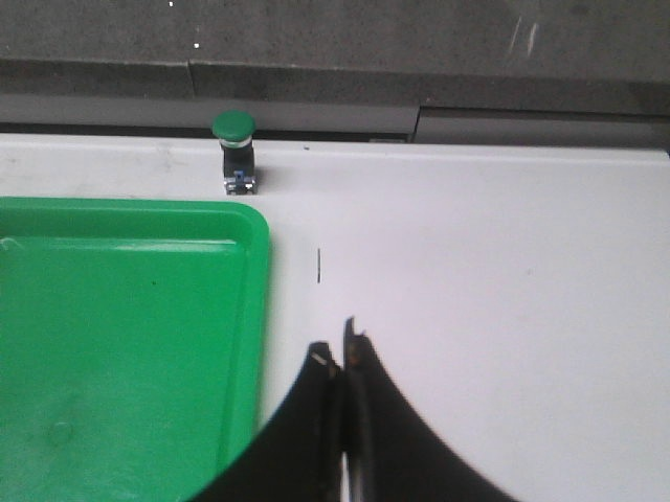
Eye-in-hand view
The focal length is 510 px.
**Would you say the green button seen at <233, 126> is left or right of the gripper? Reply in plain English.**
To grasp the green button seen at <233, 126>, the jaws have to slide left.

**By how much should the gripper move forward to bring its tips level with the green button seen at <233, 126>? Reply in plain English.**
For the fingertips to be even with the green button seen at <233, 126>, the arm must advance 35.9 centimeters.

